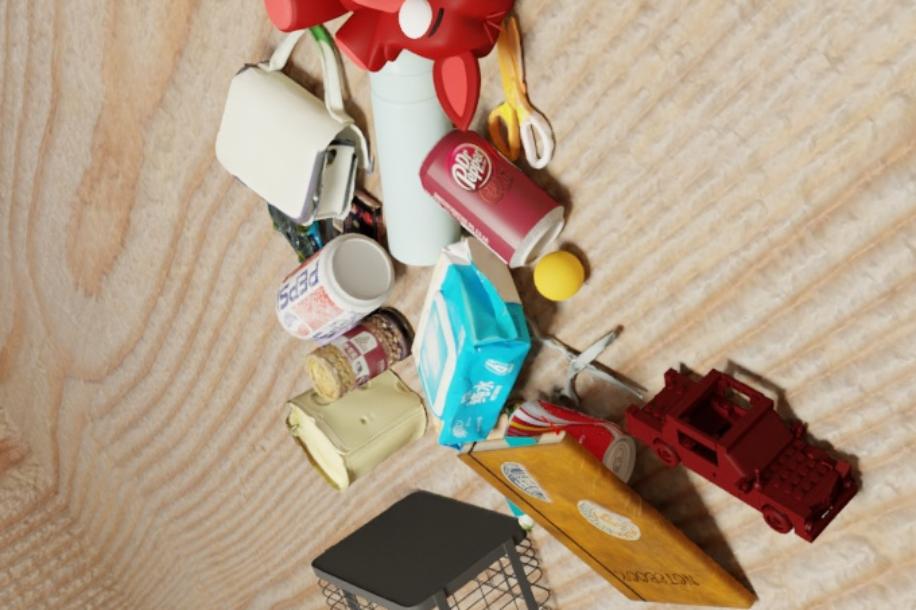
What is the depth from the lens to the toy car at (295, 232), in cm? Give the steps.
Edge pixels: (267, 204), (308, 258)
True size parallel to the image plane ≈ 7.2 cm
Size in pixels = √((308 − 267)² + (258 − 204)²) = 68 px
Focal length ≈ 1240 px
Depth = focal length × true size / size in pixels = 1240 × 7.2 / 68 = 131.3 cm
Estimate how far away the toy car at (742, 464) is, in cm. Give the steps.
Edge pixels: (656, 394), (843, 506)
True size parallel to the image plane ≈ 15.9 cm
Size in pixels = √((843 − 656)² + (506 − 394)²) = 218 px
Depth = focal length × true size / size in pixels = 1240 × 15.9 / 218 = 90.4 cm
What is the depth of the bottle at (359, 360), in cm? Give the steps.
Edge pixels: (312, 384), (409, 323)
True size parallel to the image plane ≈ 11.7 cm
Size in pixels = √((409 − 312)² + (384 − 323)²) = 115 px
Depth = focal length × true size / size in pixels = 1240 × 11.7 / 115 = 126.2 cm
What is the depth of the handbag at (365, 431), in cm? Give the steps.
Edge pixels: (306, 454), (406, 384)
True size parallel to the image plane ≈ 13.2 cm
Size in pixels = √((406 − 306)² + (454 − 384)²) = 122 px
Depth = focal length × true size / size in pixels = 1240 × 13.2 / 122 = 134.2 cm
